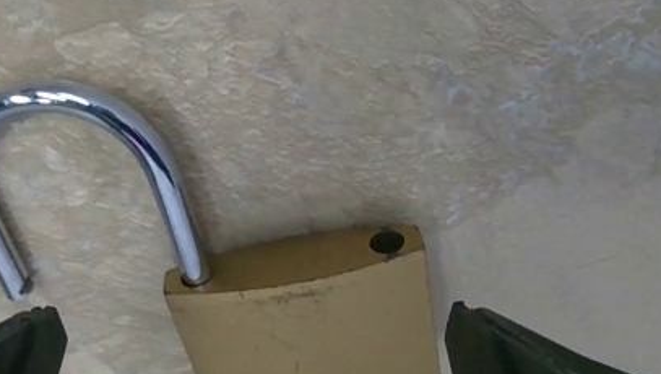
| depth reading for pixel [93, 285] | 191 mm |
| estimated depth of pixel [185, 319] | 182 mm |
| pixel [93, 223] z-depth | 179 mm |
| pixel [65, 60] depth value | 152 mm |
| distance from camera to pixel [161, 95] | 159 mm |
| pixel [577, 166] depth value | 186 mm |
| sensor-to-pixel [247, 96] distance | 163 mm |
